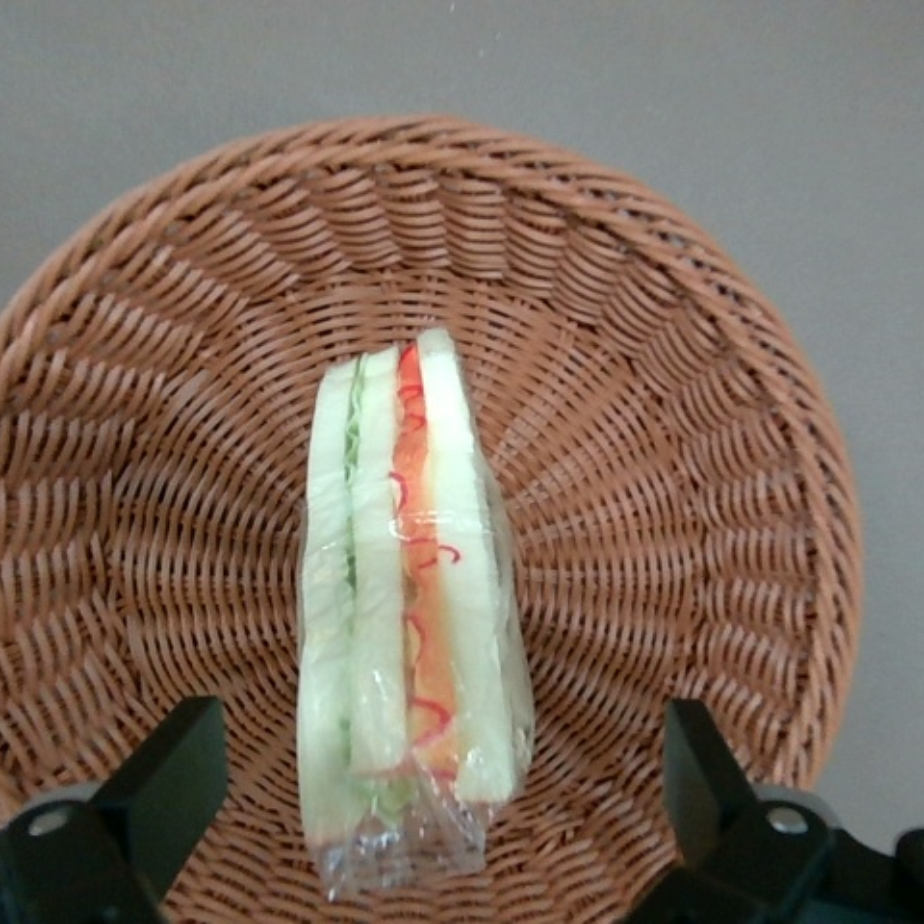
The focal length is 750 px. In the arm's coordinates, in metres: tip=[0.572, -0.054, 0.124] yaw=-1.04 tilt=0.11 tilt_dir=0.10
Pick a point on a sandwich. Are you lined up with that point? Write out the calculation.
Sandwich: at (409, 616)
Going straight down, the gripper lands at: (450, 700)
Error right in the image ≈ -0.011 m
Error up in the image ≈ 0.016 m
Image right, in the arm's axes = (cos(yaw), sin(yaw)) = (cos(-1.04), sin(-1.04)) = (0.506, -0.862)
Image up, in the arm's axes = (-sin(yaw), cos(yaw)) = (0.862, 0.506)
Move = error right × image right + error up × image up = -0.011 × (0.506, -0.862) + 0.016 × (0.862, 0.506) = (0.008, 0.018) m
Target = tip + move = (0.572, -0.054) + (0.008, 0.018) = (0.580, -0.036) m
Distance to move = √(0.008² + 0.018²) = 0.01970 m
Lined up (within 0.02 m)? 0.01970 < 0.02, so yes
